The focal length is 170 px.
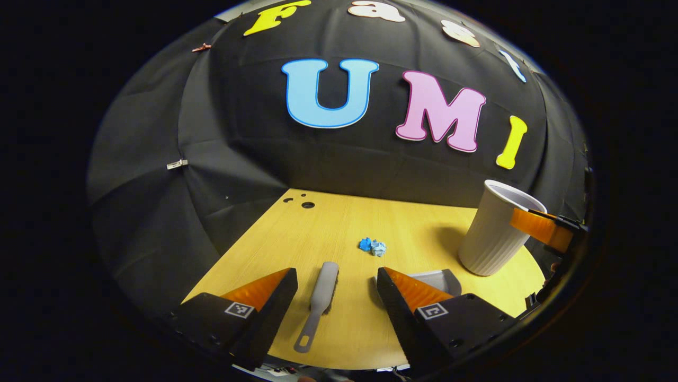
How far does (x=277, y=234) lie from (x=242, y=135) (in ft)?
1.640

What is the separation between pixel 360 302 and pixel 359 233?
0.885ft

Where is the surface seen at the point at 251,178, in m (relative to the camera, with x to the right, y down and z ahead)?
(-0.390, -0.083, 0.688)

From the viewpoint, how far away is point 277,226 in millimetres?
538

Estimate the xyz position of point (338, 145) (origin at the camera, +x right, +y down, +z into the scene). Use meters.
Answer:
(-0.002, -0.208, 0.615)

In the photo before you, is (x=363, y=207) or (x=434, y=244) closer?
(x=434, y=244)

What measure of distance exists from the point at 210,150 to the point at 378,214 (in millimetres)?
782

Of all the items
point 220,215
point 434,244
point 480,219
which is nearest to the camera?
point 480,219

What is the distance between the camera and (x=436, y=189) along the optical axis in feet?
2.176

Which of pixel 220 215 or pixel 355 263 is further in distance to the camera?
pixel 220 215

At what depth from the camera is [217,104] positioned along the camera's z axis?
512 millimetres

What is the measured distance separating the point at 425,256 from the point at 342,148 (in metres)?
0.512

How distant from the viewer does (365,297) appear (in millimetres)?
308

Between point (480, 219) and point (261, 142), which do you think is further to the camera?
point (261, 142)

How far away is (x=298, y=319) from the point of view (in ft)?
0.790

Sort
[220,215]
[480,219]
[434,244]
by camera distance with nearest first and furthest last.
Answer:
[480,219], [434,244], [220,215]

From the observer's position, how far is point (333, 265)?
0.335 metres

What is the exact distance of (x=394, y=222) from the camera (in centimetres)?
60.5

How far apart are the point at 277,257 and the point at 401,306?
399mm

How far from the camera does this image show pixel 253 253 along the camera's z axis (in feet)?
1.328

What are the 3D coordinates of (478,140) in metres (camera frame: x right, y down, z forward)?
(0.579, -0.252, 0.493)

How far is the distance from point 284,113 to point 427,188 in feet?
2.238

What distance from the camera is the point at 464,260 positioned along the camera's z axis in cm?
35.9
